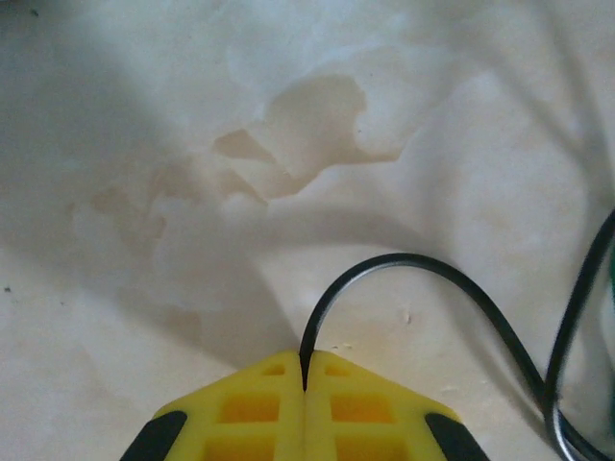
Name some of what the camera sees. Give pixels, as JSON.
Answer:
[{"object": "green strand", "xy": [613, 279]}, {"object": "black cable", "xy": [413, 259]}]

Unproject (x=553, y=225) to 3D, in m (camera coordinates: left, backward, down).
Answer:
(-0.063, -0.093, -0.002)

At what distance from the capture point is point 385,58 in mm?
95

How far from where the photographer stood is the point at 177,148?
0.098 metres

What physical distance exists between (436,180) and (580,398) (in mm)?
64

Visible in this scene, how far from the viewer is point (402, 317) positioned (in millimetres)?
95

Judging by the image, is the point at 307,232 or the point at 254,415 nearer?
the point at 254,415

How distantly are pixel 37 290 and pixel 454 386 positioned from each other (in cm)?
11.1

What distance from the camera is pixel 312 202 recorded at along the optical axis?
0.315 ft

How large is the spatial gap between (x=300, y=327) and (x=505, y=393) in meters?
0.054

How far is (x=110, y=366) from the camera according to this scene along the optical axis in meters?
0.098

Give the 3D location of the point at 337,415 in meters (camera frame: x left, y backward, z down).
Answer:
(-0.007, -0.073, 0.035)

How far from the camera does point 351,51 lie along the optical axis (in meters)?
0.096

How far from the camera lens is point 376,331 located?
0.311ft

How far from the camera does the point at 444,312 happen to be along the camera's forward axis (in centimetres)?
9.4

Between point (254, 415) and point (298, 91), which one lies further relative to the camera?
point (298, 91)
